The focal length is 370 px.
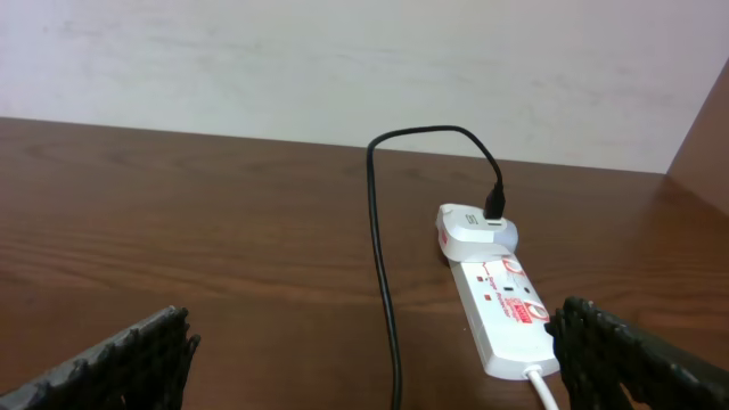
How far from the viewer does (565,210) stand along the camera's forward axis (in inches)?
19.94

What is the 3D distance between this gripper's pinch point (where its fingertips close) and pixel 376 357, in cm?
20.4

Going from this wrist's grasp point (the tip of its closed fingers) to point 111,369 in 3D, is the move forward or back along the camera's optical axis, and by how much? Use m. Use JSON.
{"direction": "back", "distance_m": 0.026}

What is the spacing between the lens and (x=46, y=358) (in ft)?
0.842

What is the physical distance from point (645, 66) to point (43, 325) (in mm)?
799

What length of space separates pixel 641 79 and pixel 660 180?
18.0 cm

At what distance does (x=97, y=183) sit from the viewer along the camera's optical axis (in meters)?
0.454

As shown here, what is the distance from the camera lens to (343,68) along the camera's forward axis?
55.9 centimetres

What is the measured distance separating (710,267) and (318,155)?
52.1cm

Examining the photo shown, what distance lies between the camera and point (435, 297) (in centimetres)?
33.9

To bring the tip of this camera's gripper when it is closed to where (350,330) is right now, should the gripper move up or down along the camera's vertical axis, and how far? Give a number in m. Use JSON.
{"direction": "down", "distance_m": 0.069}

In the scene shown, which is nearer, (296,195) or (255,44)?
(296,195)

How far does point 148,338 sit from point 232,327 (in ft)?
0.755

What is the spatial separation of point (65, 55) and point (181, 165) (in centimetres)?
25.4

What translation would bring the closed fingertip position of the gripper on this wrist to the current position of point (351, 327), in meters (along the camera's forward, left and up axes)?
(0.208, 0.008, -0.067)

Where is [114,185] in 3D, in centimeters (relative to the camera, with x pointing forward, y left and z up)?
(45.5, 30.6, 2.3)

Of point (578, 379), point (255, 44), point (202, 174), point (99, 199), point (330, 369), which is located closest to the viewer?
point (578, 379)

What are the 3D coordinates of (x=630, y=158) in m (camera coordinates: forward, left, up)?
(0.645, -0.474, 0.078)

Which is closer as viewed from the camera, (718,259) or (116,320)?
(116,320)

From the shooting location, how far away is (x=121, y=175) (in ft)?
1.558

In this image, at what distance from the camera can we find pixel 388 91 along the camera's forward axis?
578 millimetres

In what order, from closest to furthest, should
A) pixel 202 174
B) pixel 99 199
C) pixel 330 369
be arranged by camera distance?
pixel 330 369 → pixel 99 199 → pixel 202 174

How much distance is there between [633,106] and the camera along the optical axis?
0.596 meters

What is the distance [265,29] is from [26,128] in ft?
1.345

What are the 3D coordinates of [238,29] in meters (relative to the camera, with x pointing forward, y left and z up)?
(0.528, 0.176, 0.251)

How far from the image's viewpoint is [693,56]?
22.00 inches

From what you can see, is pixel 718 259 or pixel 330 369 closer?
pixel 330 369
